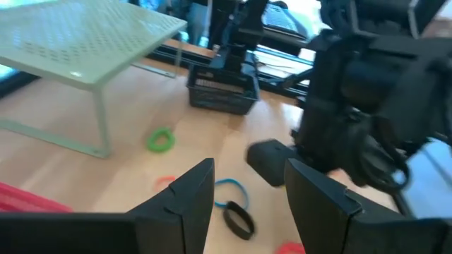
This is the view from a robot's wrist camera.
Q: How far does the TCP still need to travel forward to reach the level of the red basket at column 18, row 200? Give it in centimetres. Reply in plain English.
A: The fingertips would draw level with the red basket at column 18, row 200 after a forward move of 8.8 centimetres.
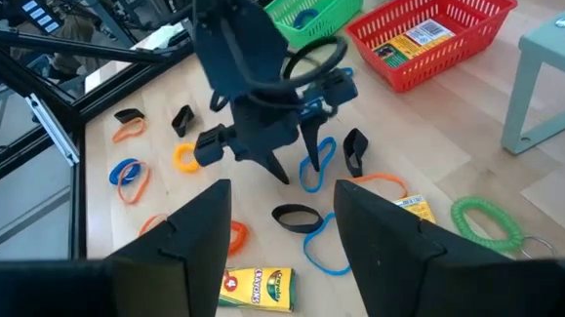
Q: How far does the TCP still need to travel forward to reach the level of the green coil at column 508, row 244? Give it in centimetres. Reply in plain English.
A: The fingertips would draw level with the green coil at column 508, row 244 after a forward move of 11.9 centimetres.
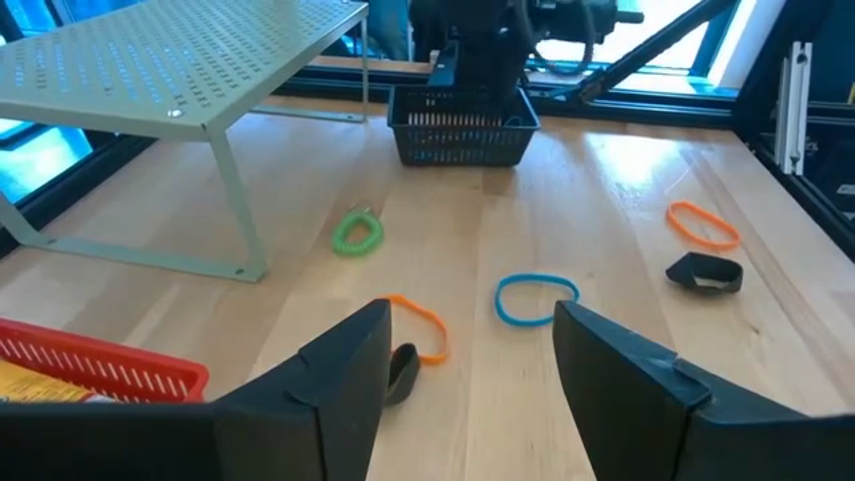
Q: How far does the TCP still need to travel forward to reach the level of the green coil at column 357, row 218? Give it in centimetres. Reply in plain English.
A: The fingertips would draw level with the green coil at column 357, row 218 after a forward move of 28.3 centimetres.
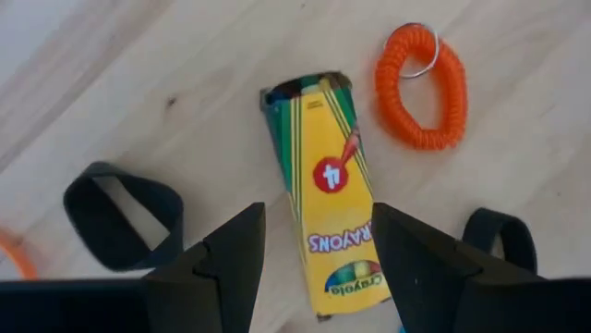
Q: How far does the TCP still need to travel forward to reach the level of the yellow-and-green crayon box at column 307, row 105? Give it in centimetres. Reply in plain English.
A: The fingertips would draw level with the yellow-and-green crayon box at column 307, row 105 after a forward move of 2.8 centimetres.
